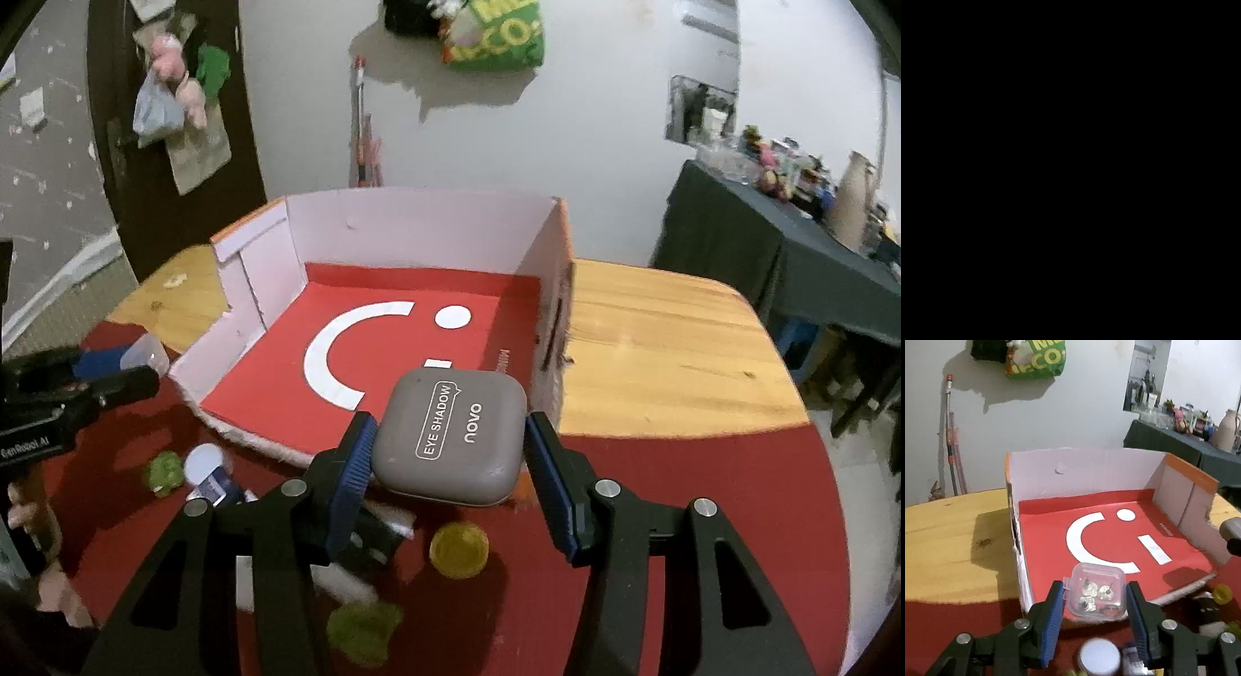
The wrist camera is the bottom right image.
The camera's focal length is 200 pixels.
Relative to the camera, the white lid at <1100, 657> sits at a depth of 14.6cm.
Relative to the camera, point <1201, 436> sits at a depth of 128.7cm.
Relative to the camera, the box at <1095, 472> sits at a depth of 34.6cm.
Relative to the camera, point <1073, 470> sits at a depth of 33.4cm.
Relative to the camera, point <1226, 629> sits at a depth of 14.9cm.
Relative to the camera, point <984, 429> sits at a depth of 126.7cm.
